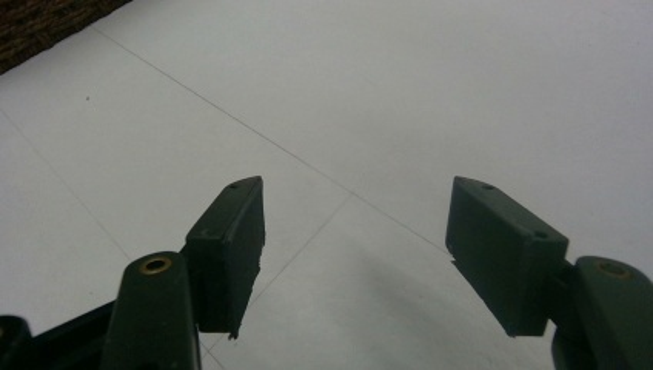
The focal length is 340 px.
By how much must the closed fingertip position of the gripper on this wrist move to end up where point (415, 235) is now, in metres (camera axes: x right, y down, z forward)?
(0.031, 0.016, 0.037)

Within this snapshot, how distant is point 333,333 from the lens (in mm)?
130

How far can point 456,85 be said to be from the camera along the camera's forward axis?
198mm

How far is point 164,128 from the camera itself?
0.673ft

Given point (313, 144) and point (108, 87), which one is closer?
point (313, 144)

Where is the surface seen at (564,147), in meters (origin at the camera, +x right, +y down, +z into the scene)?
(0.119, -0.019, 0.166)

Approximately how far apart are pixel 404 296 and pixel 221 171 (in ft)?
0.370

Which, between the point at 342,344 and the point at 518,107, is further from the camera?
the point at 518,107

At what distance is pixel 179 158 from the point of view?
191mm

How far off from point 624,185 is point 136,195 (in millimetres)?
239

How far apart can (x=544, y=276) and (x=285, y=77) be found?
0.620 ft

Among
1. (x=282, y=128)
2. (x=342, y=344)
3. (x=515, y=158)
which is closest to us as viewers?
(x=342, y=344)

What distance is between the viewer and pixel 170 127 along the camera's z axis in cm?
20.5

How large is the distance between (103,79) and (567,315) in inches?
11.43

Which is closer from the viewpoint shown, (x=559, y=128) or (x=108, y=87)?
(x=559, y=128)

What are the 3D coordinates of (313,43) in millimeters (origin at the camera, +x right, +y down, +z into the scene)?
(-9, -100, 237)

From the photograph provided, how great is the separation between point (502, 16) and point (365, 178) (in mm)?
165

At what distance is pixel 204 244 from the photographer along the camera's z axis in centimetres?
6.9

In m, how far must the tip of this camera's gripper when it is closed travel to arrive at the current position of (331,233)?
0.045

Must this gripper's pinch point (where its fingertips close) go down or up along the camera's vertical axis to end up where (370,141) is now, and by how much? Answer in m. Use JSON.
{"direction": "up", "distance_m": 0.030}

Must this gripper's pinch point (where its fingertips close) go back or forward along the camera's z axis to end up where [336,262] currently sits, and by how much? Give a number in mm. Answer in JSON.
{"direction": "forward", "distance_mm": 34}

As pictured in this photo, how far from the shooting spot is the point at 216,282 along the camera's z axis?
70mm

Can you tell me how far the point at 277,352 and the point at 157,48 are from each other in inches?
9.37

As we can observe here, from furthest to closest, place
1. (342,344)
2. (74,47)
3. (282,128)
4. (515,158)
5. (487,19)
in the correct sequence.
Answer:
(74,47)
(487,19)
(282,128)
(515,158)
(342,344)

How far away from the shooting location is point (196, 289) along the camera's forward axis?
0.230 feet

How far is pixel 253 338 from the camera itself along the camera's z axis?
13.2 centimetres

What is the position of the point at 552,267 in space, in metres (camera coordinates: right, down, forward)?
(0.046, 0.017, 0.068)
